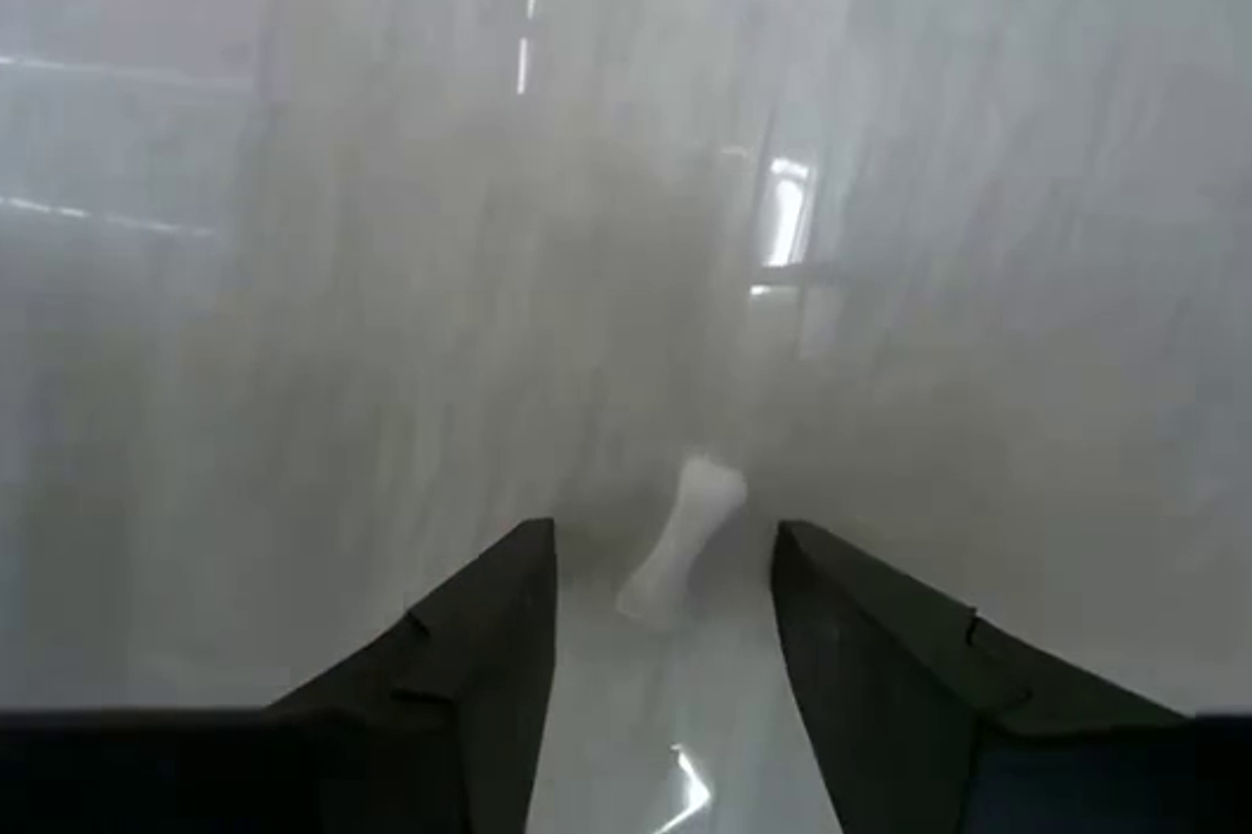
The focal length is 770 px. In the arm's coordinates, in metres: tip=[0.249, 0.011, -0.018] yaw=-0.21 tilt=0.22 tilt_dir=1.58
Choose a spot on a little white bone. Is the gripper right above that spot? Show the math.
Little white bone: pixel (684, 535)
Spot straight below the gripper: (669, 552)
Error right in the image ≈ 0.001 m
Error up in the image ≈ 0.005 m
Image right, in the arm's axes = (cos(yaw), sin(yaw)) = (cos(-0.21), sin(-0.21)) = (0.978, -0.208)
Image up, in the arm's axes = (-sin(yaw), cos(yaw)) = (0.208, 0.978)
Move = error right * image right + error up * image up = 0.001 * (0.978, -0.208) + 0.005 * (0.208, 0.978) = (0.002, 0.005) m
New position = tip + move = (0.249, 0.011) + (0.002, 0.005) = (0.251, 0.016) m
Length of the move = sqrt(0.002^2 + 0.005^2) = 0.005 m
Lined up (within 0.02 m)? 0.005 < 0.02, so yes
